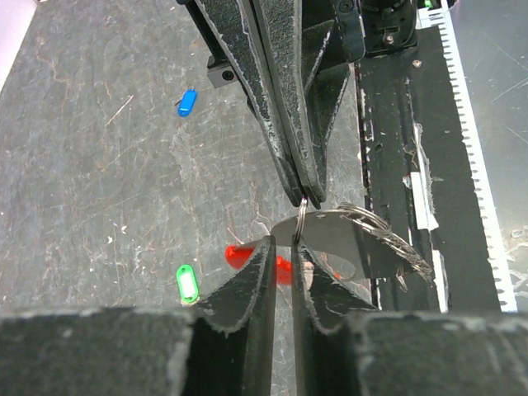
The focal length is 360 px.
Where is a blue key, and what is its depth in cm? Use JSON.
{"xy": [190, 95], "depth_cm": 55.5}
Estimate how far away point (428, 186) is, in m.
0.399
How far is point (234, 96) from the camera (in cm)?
53.3
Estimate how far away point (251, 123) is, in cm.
50.6
